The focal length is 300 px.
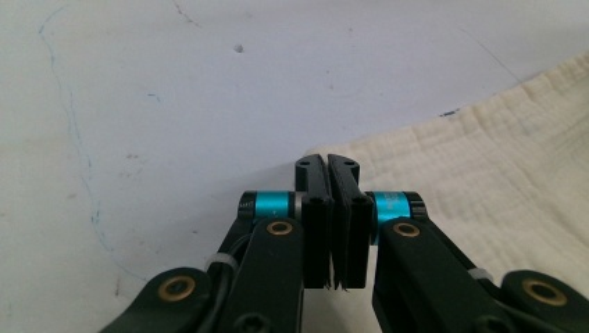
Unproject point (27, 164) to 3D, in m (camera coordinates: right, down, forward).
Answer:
(-0.107, -0.001, 0.120)

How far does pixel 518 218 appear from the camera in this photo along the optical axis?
161mm

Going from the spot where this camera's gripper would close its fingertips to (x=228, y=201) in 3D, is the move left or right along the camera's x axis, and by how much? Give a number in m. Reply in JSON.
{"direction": "left", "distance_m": 0.038}

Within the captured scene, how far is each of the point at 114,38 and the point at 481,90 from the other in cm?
23.6

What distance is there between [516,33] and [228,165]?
285 mm

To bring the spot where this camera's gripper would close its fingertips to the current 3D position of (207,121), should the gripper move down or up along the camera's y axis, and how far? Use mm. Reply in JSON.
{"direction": "up", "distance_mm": 30}

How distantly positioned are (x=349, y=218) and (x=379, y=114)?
0.391 feet

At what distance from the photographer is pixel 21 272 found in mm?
102

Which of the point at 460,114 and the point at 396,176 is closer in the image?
the point at 396,176

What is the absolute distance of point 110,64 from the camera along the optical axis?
6.05 inches

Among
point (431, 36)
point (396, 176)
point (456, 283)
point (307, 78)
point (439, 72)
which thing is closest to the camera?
point (456, 283)

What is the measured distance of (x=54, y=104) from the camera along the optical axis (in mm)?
136

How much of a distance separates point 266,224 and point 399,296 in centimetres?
3.2

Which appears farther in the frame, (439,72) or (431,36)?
(431,36)

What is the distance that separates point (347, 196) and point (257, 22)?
16.0 cm

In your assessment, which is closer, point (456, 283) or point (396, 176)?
point (456, 283)

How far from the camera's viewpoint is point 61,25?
0.159 meters

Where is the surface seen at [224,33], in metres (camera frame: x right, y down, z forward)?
(-0.043, -0.081, 0.184)

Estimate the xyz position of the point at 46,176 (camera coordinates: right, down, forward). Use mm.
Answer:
(-99, 4, 119)

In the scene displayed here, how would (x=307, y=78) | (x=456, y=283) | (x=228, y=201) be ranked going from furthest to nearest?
(x=307, y=78) → (x=228, y=201) → (x=456, y=283)

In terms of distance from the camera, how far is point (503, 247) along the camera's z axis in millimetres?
150

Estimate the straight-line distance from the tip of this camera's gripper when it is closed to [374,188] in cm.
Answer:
4.7

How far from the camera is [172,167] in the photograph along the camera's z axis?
133 millimetres

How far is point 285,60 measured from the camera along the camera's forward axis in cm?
18.3

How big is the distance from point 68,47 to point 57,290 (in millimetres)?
121

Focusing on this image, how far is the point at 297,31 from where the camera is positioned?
20.0 cm

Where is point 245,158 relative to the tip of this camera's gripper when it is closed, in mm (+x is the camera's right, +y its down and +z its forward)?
(-33, -11, 30)
